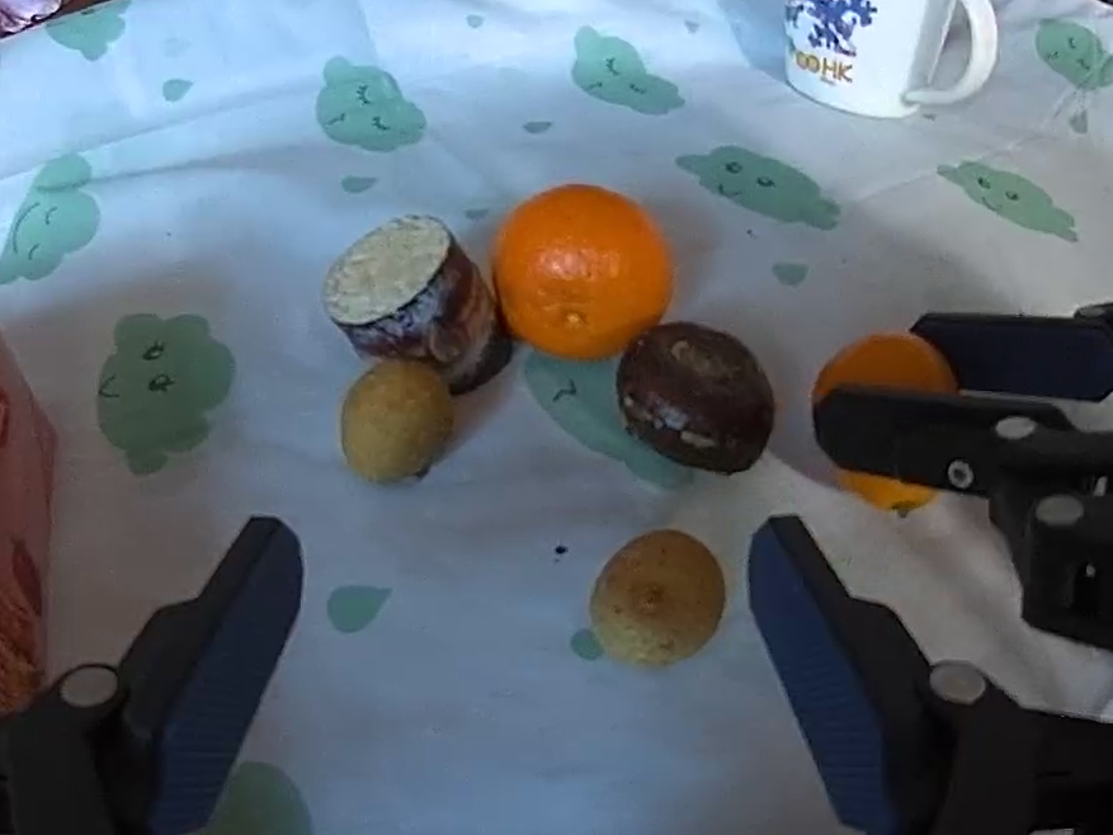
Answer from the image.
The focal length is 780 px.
Real-world size check: is the brownish-yellow round fruit seen at (660, 598) or the dark brown fruit seen at (696, 397) larger?

The dark brown fruit.

Which vertical direction in the frame gets the dark brown fruit seen at (696, 397) over to the brownish-yellow round fruit seen at (660, 598)?

Down.

